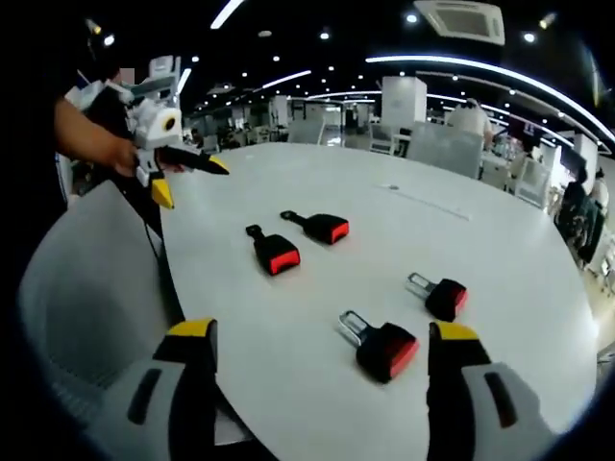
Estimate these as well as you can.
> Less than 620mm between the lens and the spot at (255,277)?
yes
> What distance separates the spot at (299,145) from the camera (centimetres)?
I'd estimate 141.8cm.
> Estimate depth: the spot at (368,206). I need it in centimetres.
Estimated at 47.6cm.
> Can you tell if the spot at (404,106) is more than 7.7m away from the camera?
no
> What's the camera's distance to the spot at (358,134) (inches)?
Approximately 202.8in.
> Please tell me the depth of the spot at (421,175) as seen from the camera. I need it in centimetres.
Looks like 74.7cm.
